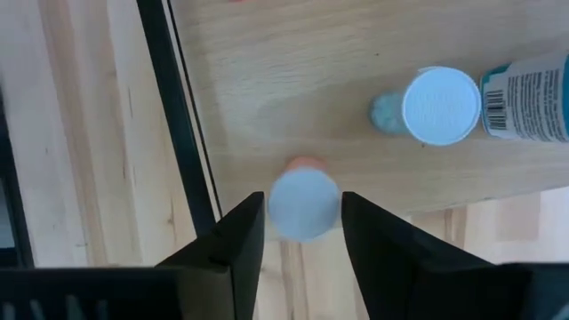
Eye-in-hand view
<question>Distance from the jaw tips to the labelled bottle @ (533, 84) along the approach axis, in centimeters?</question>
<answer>2.2 centimeters.</answer>
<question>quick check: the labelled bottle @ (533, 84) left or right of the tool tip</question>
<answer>Right.</answer>
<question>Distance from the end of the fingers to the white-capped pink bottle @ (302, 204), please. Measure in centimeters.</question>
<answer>0.6 centimeters.</answer>
